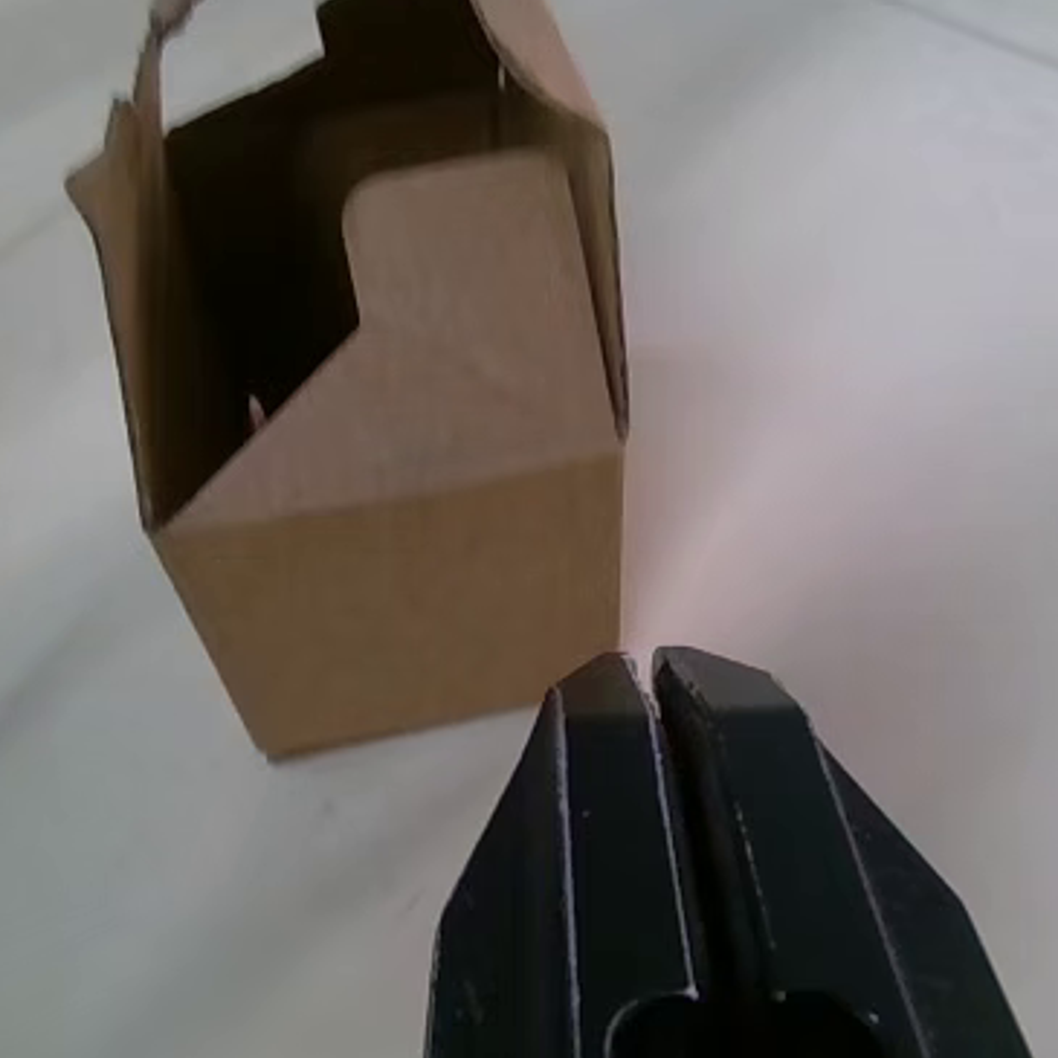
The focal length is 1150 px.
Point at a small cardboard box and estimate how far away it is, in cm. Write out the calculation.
Location: (360, 262)
Edges: (122, 381), (615, 275)
Apparent size = sqrt((615 - 122)^2 + (381 - 275)^2) = 504 px
True size ≈ 6.4 cm
Distance = focal length * true size / apparent size = 1150 * 6.4 / 504 = 14.6 cm
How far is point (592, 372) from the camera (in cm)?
14.6
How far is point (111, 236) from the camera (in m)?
0.136
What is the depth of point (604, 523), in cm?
15.6
